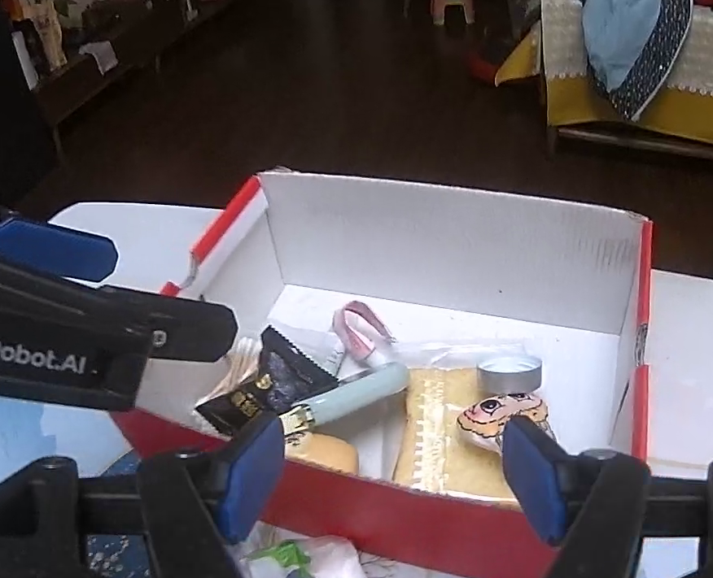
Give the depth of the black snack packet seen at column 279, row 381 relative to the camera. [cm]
about 36.6 centimetres
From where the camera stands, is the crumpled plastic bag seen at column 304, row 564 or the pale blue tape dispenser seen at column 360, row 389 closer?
the crumpled plastic bag
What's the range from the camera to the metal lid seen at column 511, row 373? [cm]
about 33.9 centimetres
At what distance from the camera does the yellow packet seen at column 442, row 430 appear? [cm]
about 35.3 centimetres
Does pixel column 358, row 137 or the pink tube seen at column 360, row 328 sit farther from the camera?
pixel column 358, row 137
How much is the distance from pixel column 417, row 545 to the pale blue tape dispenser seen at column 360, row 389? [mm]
about 97 millimetres
